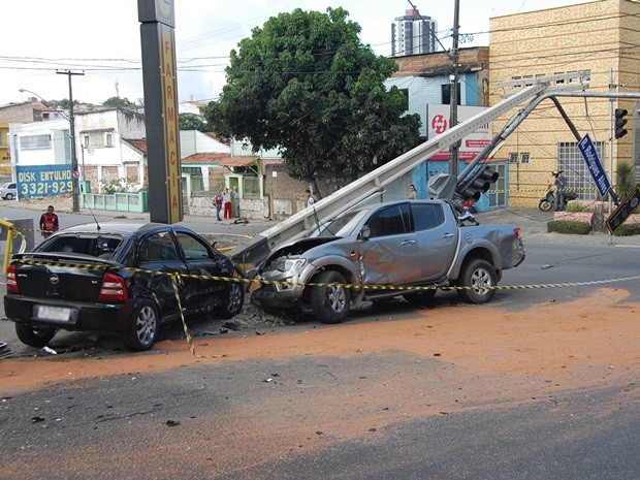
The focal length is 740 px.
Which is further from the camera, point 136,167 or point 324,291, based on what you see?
point 136,167

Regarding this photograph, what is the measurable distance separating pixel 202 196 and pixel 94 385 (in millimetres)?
36557

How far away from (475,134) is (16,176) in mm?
45203

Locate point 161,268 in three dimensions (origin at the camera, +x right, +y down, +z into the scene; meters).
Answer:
(-2.02, 0.37, 9.48)

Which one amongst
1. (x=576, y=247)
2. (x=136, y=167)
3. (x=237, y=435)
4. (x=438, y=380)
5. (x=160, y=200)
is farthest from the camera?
(x=136, y=167)

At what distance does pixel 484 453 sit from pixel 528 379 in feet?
7.05

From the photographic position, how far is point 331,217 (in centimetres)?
1304

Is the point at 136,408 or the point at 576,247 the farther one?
the point at 576,247

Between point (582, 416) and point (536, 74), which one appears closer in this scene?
point (582, 416)

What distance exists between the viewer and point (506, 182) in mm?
34188

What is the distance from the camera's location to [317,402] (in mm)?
6703

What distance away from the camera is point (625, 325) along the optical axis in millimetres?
10047

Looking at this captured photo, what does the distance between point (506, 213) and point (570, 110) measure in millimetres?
5052

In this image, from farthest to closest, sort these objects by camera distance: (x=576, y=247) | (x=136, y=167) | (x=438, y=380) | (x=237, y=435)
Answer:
(x=136, y=167), (x=576, y=247), (x=438, y=380), (x=237, y=435)

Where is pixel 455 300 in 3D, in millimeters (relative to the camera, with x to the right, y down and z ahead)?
(2335, 1047, 12773)

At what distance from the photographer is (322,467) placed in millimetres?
5168

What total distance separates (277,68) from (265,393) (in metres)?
25.0

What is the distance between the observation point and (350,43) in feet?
98.3

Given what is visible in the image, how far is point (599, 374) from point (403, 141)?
2295 cm

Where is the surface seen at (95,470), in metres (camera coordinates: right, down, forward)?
(-1.54, 1.58, 5.11)

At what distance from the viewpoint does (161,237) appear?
385 inches

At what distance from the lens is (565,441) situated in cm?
565

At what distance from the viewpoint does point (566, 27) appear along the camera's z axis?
31141mm
